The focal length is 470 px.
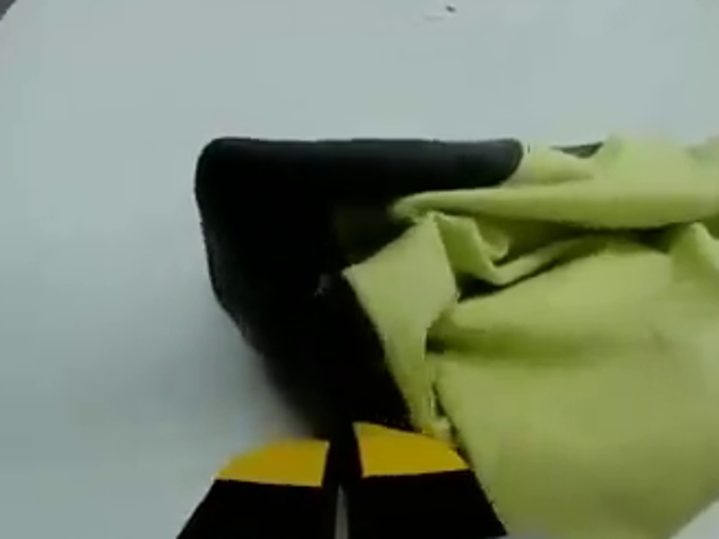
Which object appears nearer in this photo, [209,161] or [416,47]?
[209,161]

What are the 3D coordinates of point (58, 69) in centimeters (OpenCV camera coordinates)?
(-24.7, -16.0, 29.9)

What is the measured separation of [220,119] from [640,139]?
0.289 meters

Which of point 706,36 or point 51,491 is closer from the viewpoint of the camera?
point 51,491

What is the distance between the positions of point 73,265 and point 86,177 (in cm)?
6.3

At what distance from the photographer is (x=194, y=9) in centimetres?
36.4

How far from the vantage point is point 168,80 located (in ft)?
0.942

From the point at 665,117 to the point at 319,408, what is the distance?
0.345m

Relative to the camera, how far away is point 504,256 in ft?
0.549

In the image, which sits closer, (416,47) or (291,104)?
(291,104)

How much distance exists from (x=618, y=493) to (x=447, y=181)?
0.387 feet

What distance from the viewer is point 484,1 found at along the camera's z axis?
413 millimetres

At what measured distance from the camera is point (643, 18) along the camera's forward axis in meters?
0.462

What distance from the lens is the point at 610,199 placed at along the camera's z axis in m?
0.169

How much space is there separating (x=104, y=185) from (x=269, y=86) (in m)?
0.126

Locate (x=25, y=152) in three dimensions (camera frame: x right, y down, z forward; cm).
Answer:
(-21.5, -7.0, 23.7)

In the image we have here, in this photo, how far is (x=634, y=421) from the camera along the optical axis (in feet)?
0.416

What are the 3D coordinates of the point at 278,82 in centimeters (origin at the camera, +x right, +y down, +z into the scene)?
(-5.3, -12.3, 28.8)

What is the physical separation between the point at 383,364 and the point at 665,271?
0.137m

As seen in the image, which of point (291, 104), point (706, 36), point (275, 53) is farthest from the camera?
point (706, 36)

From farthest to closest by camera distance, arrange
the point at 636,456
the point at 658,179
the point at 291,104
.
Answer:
the point at 291,104 → the point at 658,179 → the point at 636,456

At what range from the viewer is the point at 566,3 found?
0.446 meters

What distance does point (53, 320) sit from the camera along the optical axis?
0.571 ft
